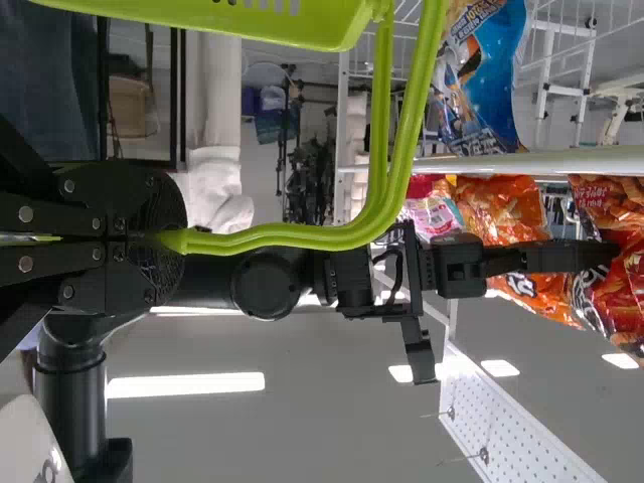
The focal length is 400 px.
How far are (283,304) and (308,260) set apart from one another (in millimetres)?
55

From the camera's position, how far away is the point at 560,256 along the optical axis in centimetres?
35.9

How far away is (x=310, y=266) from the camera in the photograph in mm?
423

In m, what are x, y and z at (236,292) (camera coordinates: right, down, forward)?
(-0.086, 0.056, 0.402)

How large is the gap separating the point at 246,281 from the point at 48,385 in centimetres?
24.2

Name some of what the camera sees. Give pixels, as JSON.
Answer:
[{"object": "basket", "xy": [293, 23]}]

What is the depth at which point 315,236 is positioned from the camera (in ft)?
0.56

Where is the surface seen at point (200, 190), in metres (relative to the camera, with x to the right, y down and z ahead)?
(-0.453, -0.177, 1.485)

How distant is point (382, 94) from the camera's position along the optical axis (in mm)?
171

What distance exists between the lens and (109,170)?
0.13m

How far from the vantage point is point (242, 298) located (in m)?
0.40

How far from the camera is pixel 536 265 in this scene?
1.180 feet

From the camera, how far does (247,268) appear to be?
399 mm
